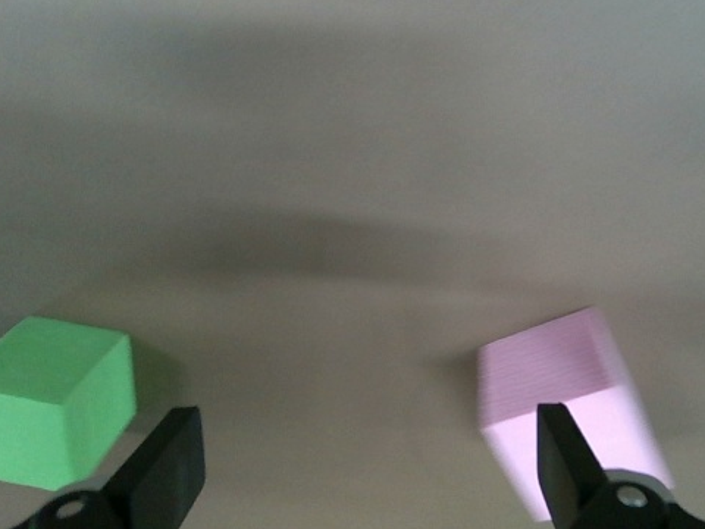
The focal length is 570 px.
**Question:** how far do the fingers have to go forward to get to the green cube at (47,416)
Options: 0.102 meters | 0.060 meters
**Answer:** 0.102 meters

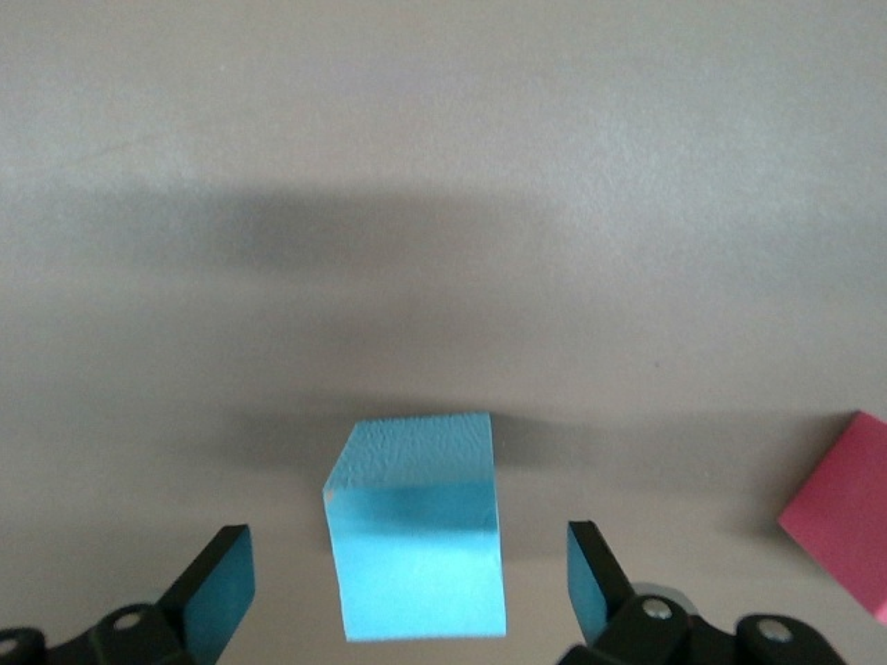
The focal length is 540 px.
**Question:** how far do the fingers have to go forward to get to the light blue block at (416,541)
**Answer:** 0.010 meters

